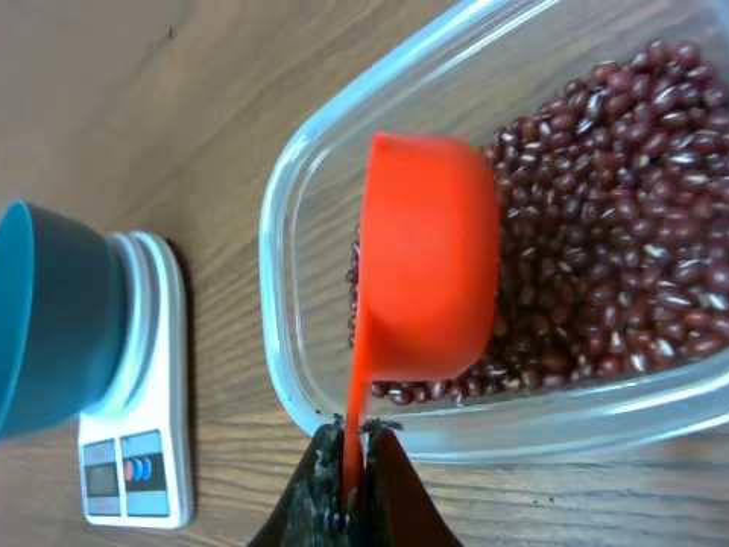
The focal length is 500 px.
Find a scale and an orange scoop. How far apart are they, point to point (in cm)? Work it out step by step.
Scale: pixel (134, 442), depth: about 34.7 cm
Orange scoop: pixel (427, 265), depth: about 9.6 cm
Offset across the image: about 21.6 cm
Depth offset = 34.7 - 9.6 = 25.1 cm
Distance = sqrt(offset across the image^2 + depth offset^2) = sqrt(21.6^2 + 25.1^2) = 33.1 cm
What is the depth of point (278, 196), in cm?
18.4
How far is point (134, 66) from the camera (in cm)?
52.3
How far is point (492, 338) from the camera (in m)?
0.16
